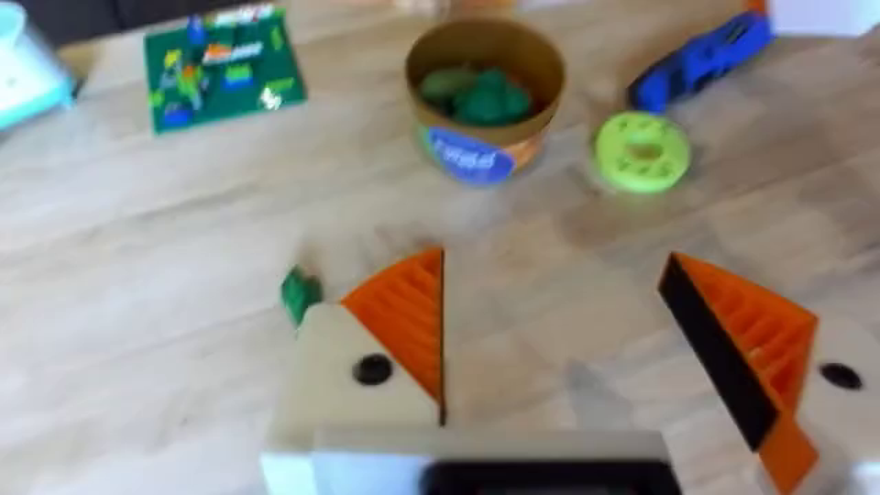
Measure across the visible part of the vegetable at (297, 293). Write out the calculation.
True size ≈ 3.7 cm
Endpoints: (285, 307), (314, 275)
Size in the image = sqrt((314 - 285)^2 + (307 - 275)^2) = 43 px
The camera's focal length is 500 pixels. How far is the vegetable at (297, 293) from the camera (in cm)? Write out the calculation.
Depth = focal length * true size / size in the image = 500 * 3.7 / 43 = 43.0 cm
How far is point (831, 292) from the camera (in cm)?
43.8
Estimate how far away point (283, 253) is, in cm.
46.7
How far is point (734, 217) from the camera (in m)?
0.475
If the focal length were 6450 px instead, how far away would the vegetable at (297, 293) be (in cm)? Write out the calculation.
Depth = focal length * true size / size in the image = 6450 * 3.7 / 43 = 555.0 cm
